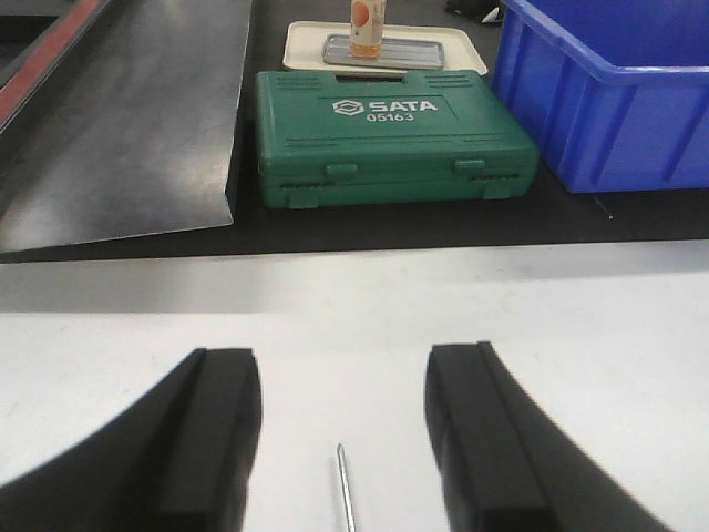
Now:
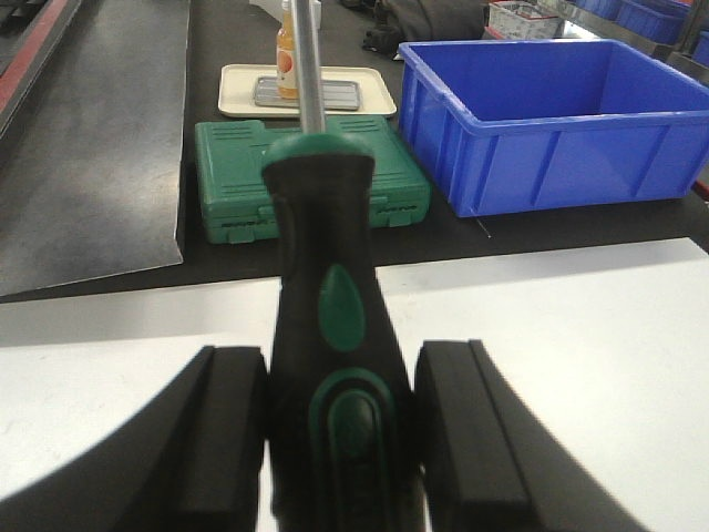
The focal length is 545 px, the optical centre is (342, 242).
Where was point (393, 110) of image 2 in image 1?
[485, 71]
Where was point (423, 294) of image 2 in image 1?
[525, 283]
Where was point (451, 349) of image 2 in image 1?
on the gripper
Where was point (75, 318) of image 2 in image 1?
[106, 285]
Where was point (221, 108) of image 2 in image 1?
[285, 63]
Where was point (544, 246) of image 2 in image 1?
[678, 234]
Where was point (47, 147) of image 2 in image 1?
[93, 96]
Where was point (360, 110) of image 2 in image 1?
[444, 71]
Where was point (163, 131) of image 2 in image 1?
[221, 82]
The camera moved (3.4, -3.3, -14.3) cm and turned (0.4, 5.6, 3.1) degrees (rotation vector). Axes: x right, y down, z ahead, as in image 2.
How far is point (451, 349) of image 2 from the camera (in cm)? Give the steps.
Same point in image 1: it moves with the camera, so can't triangulate
Depth: about 10.8 cm
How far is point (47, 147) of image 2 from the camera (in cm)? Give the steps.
Same point in image 1: (93, 96)
Lens distortion: small
Corrected for the turn = (93, 96) rotated by (-0.4, -5.6, -3.1) degrees = (18, 108)
Parallax in y = 108 - 147 = -39 px
Pixels from centre = 108 - 242 = -134 px
Depth = (focal length * move down - pixels from centre * move ahead) / parallax = (545 * (-3.3) - (-134) * (-14.3)) / (-39) = (-1798.5 - 1916.2) / (-39) = -3714.7 / (-39) = 95.2 cm
